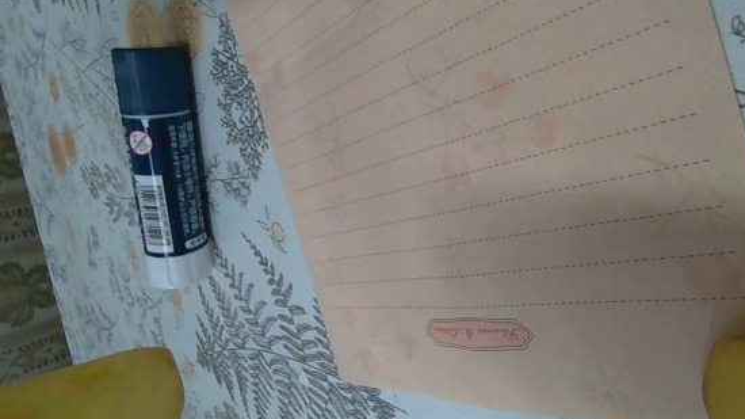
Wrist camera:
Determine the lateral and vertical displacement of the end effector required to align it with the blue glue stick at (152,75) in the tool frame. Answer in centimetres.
10.6 centimetres left / 2.1 centimetres up

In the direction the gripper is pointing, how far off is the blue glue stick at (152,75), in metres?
roughly 0.122 metres

